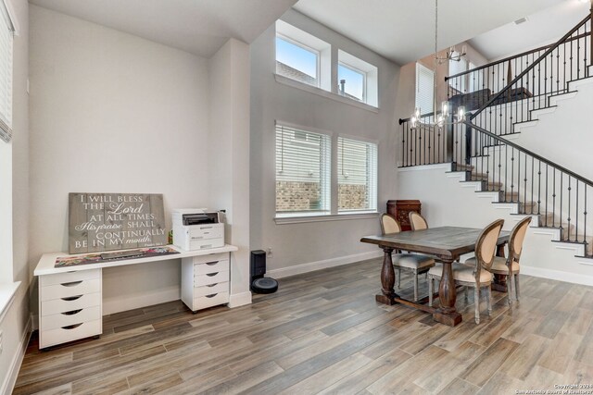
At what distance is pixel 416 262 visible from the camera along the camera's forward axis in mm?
3395

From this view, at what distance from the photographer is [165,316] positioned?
3.03m

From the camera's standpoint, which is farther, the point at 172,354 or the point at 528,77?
the point at 528,77

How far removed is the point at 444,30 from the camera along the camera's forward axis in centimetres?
488

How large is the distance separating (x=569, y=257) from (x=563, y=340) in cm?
249

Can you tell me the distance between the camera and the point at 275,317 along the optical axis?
301 cm

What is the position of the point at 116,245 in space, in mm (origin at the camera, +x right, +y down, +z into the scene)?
(-1853, 495, 3062)

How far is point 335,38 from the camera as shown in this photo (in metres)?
5.12

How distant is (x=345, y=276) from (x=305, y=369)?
2492 millimetres

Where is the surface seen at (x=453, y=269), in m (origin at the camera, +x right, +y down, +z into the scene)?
(1.64, 0.76, 3.12)

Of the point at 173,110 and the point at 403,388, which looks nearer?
the point at 403,388

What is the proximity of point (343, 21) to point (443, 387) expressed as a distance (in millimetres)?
4987

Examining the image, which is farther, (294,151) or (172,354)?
(294,151)

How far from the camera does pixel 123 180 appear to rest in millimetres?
3180

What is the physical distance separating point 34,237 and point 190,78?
90.8 inches

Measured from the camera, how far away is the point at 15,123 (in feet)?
7.08

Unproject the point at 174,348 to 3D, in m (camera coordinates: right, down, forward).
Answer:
(-0.99, 1.23, 2.42)

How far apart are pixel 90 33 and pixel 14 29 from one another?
1.06 meters

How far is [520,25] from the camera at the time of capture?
7148 millimetres

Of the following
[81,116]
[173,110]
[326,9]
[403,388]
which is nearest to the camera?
[403,388]

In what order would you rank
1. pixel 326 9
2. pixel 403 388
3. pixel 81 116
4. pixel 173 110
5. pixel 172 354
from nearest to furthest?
pixel 403 388 < pixel 172 354 < pixel 81 116 < pixel 173 110 < pixel 326 9

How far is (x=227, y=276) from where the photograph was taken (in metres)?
3.29

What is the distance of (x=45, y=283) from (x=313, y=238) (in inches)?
132
